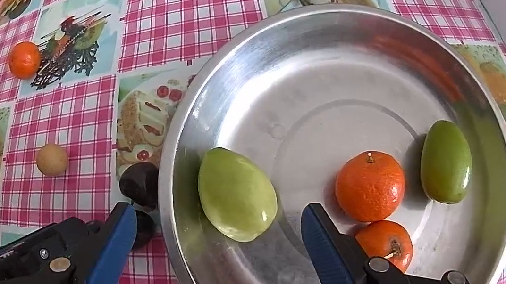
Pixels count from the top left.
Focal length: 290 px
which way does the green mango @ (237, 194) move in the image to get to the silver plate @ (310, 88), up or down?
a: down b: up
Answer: b
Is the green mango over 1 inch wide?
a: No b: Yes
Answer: b
